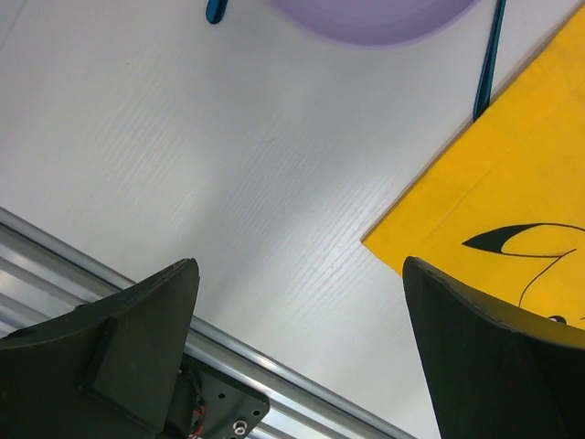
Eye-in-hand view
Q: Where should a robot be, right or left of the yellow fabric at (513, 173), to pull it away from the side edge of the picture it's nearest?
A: Left
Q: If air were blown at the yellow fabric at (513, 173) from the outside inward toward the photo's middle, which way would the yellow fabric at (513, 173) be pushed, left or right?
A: Left
